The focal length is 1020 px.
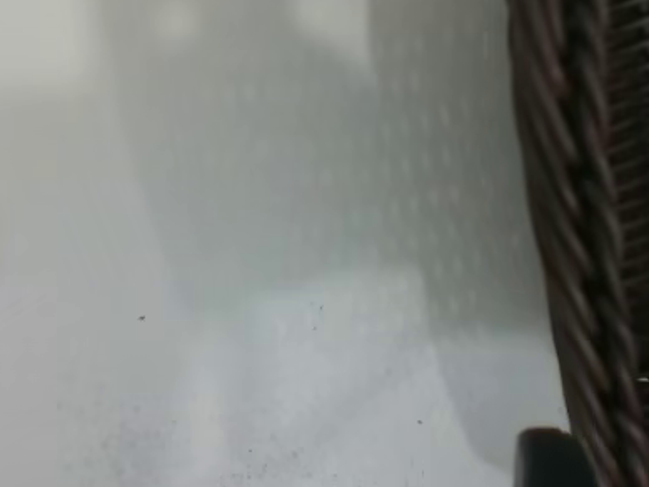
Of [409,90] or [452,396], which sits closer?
[409,90]

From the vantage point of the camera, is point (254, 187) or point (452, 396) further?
point (452, 396)

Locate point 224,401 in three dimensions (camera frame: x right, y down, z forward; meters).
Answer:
(-0.029, 0.046, 0.298)

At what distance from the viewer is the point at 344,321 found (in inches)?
11.69

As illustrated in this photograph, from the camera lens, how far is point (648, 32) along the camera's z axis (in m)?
0.269

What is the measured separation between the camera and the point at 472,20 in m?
0.280

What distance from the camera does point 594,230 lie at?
0.191 meters

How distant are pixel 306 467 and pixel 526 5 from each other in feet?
0.564

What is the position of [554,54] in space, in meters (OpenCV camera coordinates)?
(0.041, -0.034, 0.181)

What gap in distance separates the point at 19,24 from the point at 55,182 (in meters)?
0.041

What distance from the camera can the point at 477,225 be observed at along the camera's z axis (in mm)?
295

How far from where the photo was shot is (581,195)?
18.9cm

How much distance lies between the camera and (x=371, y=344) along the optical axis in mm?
300

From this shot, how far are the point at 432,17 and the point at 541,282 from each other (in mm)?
85

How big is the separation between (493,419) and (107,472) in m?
0.116

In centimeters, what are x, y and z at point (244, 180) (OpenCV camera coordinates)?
(-2.2, -1.7, 28.2)

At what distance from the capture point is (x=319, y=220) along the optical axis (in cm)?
28.8

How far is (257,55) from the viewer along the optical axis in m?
0.274

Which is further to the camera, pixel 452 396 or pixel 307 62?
pixel 452 396

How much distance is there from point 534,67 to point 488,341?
0.136m
